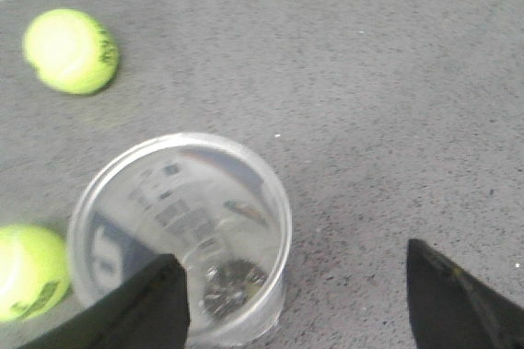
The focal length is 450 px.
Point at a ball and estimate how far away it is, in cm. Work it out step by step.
Position in the image: (72, 51)
Opposite edges: (41, 80), (99, 22)
Size in the image = sqrt((99 - 41)^2 + (80 - 22)^2) = 82 px
True size: about 6.6 cm
Distance from the camera = focal length * true size / size in the image = 450 * 6.6 / 82 = 36.2 cm
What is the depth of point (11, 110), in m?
0.40
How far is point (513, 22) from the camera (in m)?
0.45
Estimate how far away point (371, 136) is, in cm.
40.4
